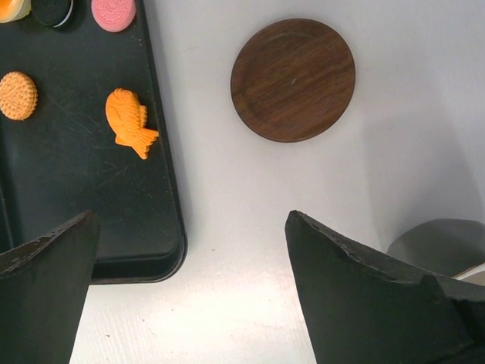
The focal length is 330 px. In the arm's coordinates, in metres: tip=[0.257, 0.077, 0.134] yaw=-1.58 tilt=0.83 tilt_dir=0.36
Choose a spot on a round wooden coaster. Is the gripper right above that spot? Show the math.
Round wooden coaster: pixel (292, 82)
Spot straight below the gripper: (250, 180)
Error right in the picture ≈ 0.030 m
Error up in the picture ≈ 0.074 m
Picture right, in the arm's axes = (cos(yaw), sin(yaw)) = (cos(-1.58), sin(-1.58)) = (-0.009, -1.000)
Picture up, in the arm's axes = (-sin(yaw), cos(yaw)) = (1.000, -0.009)
Move = error right × picture right + error up × picture up = 0.030 × (-0.009, -1.000) + 0.074 × (1.000, -0.009) = (0.074, -0.031) m
Goal = tip + move = (0.257, 0.077) + (0.074, -0.031) = (0.331, 0.046) m
Length of the move = √(0.074² + (-0.031)²) = 0.080 m
Lined up (within 0.02 m)? 0.080 ≥ 0.02, so no
